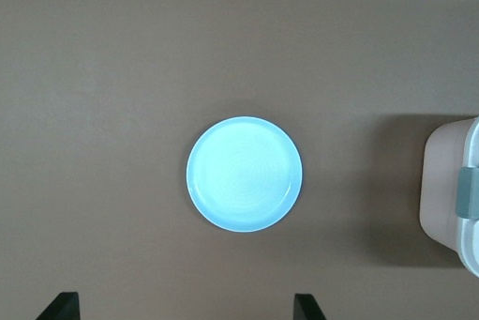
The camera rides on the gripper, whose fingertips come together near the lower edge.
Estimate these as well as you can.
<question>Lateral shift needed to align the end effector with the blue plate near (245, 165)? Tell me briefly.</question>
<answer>6.8 centimetres right.</answer>
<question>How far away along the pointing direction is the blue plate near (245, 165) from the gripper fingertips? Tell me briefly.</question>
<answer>It's 43.9 centimetres.</answer>
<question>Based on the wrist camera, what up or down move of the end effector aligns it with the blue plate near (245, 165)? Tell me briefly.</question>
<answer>4.2 centimetres up relative to the gripper axis.</answer>
